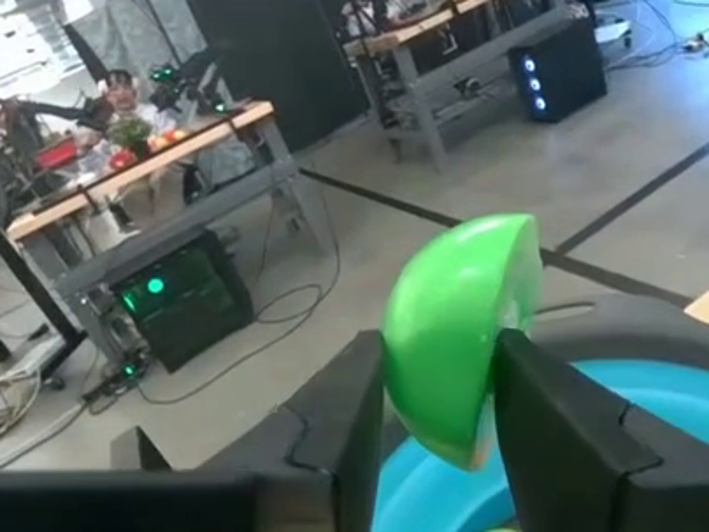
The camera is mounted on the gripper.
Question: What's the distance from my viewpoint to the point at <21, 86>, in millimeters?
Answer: 3786 millimeters

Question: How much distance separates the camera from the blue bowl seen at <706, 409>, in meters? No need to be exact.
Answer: 0.21 meters

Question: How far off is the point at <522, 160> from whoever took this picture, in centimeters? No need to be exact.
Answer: 300 centimeters

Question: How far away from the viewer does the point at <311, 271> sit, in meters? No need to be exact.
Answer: 2.91 meters

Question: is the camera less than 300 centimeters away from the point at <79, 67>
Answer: no

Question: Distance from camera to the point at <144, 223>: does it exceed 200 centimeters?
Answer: yes

